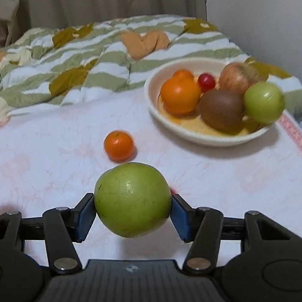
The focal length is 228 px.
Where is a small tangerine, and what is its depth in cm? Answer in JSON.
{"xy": [119, 146], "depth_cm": 26.8}
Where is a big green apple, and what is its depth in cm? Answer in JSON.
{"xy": [132, 199], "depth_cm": 11.6}
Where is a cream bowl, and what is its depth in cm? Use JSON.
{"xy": [189, 134], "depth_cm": 25.6}
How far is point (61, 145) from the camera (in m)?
0.310
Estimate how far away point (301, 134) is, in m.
0.269
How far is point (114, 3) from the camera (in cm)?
120.0
